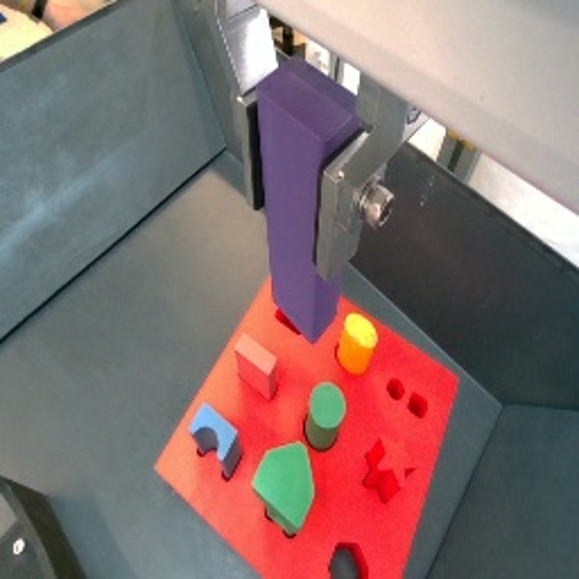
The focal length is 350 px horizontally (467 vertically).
Input: How far is pixel x=571, y=408 from me, looking through this camera?
A. 213 mm
B. 367 mm
Output: B.
Input: Between pixel x=116, y=277 and pixel x=313, y=320, how far is it?
A. 395 mm
B. 255 mm
Output: A.
Input: Identify whichever of pixel x=462, y=243 and pixel x=313, y=320 lies farther from the camera.
A. pixel x=462, y=243
B. pixel x=313, y=320
Output: A.
Input: Pixel x=170, y=170 and pixel x=331, y=333: which of them is farther from the lens?
A. pixel x=331, y=333
B. pixel x=170, y=170
Output: B.
